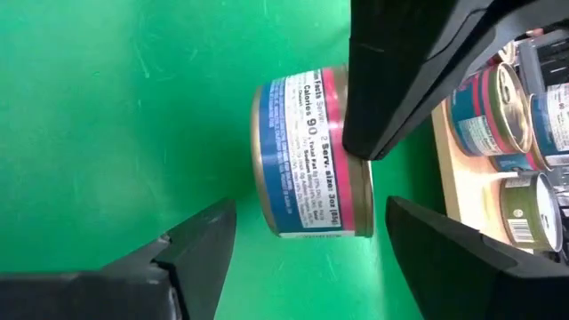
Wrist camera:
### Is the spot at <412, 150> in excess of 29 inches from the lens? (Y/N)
N.

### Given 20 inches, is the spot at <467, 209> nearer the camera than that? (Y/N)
Y.

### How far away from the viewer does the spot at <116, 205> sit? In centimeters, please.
13.8 centimeters.

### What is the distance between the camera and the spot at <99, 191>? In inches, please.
5.3 inches.

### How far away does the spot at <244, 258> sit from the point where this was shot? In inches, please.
6.8 inches.

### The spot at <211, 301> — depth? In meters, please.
0.080 meters.

